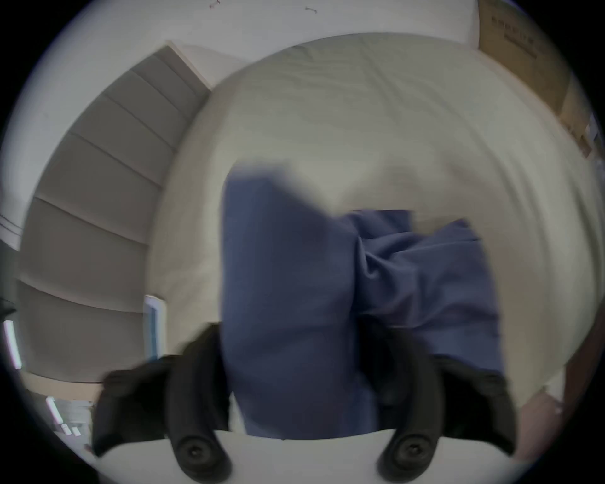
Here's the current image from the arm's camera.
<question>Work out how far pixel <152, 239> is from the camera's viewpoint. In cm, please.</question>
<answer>33.2 centimetres</answer>
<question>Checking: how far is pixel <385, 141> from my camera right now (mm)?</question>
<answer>190 millimetres</answer>
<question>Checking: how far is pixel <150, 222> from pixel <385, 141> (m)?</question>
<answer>0.502 metres</answer>
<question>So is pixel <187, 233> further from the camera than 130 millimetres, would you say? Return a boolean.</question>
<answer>true</answer>
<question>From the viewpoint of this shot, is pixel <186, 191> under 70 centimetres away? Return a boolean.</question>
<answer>true</answer>
